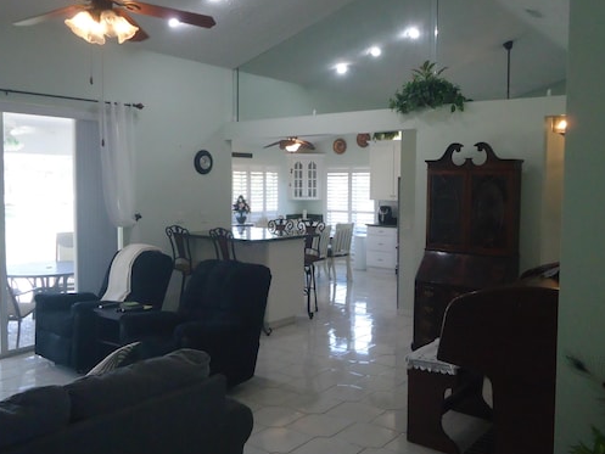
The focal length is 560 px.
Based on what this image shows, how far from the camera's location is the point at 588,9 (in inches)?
71.1

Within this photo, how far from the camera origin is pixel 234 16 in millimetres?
5714

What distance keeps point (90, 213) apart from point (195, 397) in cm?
403

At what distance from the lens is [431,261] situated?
5.33 metres

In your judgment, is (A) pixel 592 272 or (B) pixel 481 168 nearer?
(A) pixel 592 272

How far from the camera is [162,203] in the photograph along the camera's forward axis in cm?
646

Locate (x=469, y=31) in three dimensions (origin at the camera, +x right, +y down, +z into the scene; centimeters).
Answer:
(173, -203, 571)

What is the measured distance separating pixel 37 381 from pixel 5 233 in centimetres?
144

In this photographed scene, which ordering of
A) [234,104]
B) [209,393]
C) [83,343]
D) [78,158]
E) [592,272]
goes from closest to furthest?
[592,272] < [209,393] < [83,343] < [78,158] < [234,104]

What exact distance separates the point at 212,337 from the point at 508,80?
383 cm

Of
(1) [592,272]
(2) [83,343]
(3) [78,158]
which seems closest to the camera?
(1) [592,272]

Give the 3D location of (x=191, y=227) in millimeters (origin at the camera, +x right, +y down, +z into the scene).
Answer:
(-1341, -1, 6821)

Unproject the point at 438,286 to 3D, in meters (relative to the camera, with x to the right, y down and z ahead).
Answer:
(1.25, 0.55, 5.09)

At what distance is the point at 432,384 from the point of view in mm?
3222

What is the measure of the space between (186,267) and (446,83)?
3.39 metres

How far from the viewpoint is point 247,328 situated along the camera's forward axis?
13.6ft

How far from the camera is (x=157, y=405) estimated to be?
2.00 m

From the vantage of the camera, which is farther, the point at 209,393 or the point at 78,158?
the point at 78,158

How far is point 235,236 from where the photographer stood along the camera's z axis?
6150mm

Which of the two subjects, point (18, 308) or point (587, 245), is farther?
point (18, 308)

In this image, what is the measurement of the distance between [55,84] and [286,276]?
2979 mm

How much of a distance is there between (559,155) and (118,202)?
4404 millimetres

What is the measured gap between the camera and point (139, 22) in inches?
214
